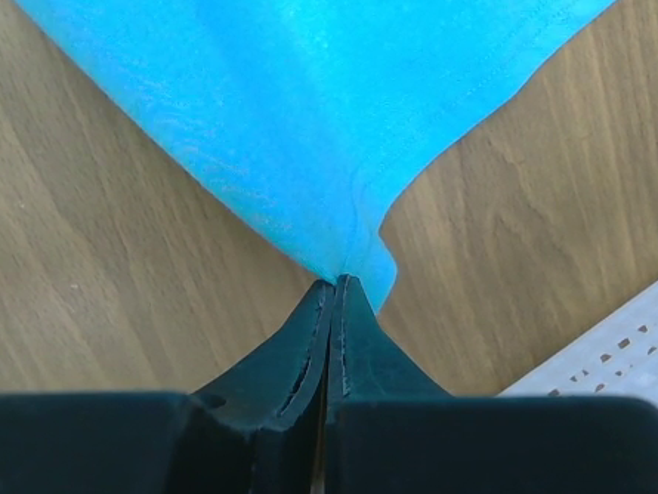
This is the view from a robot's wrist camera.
Question: distance the surface at (226, 114) and the surface at (265, 191)
[centimetres]
Answer: 2.8 cm

Question: depth from camera for the surface at (391, 323)
[centimetres]
Answer: 23.0 cm

Question: If I'm looking through this camera, how far away is the surface at (407, 53) in centimetres?
Answer: 20.0 cm

Question: As seen in the photo, which lies farther from the camera: the surface at (373, 142) or the surface at (161, 36)?
Answer: the surface at (373, 142)

Question: depth of the surface at (226, 114)
[centimetres]
Answer: 18.7 cm

